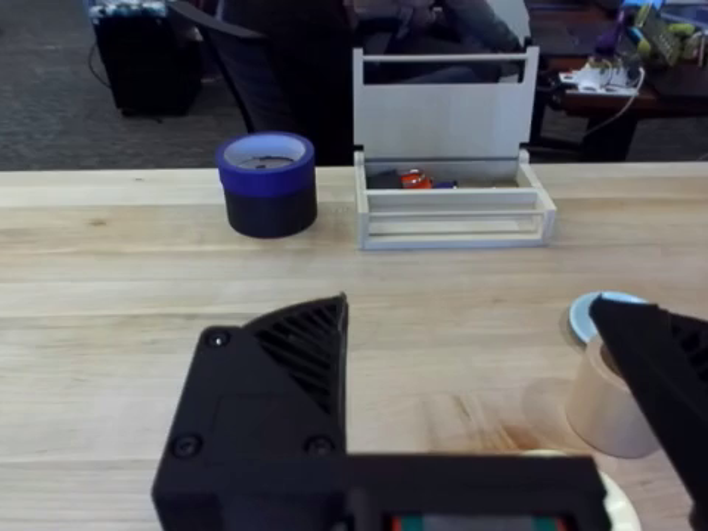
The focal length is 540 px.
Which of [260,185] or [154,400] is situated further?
[260,185]

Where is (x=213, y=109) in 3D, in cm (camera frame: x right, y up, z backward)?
(-83.1, 91.8, -317.3)

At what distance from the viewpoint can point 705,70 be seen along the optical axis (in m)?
1.265

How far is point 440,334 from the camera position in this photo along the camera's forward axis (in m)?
0.421

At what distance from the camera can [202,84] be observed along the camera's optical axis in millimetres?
3531

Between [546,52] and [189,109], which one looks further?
[189,109]

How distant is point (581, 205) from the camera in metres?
0.582

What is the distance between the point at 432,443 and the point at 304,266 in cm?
21.2

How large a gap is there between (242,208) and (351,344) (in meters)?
0.188

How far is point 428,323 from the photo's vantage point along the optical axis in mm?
430

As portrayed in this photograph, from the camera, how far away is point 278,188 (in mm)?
499

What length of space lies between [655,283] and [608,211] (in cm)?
12.3

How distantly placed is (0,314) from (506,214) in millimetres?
462

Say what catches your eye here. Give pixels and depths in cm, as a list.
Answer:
- white bin (450, 199): 52.5 cm
- tan cup (608, 398): 31.5 cm

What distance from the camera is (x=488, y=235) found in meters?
0.521

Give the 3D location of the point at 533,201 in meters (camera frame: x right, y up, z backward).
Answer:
(0.175, 0.063, -0.527)

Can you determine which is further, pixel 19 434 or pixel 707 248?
pixel 707 248

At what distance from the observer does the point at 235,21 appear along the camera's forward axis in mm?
1035
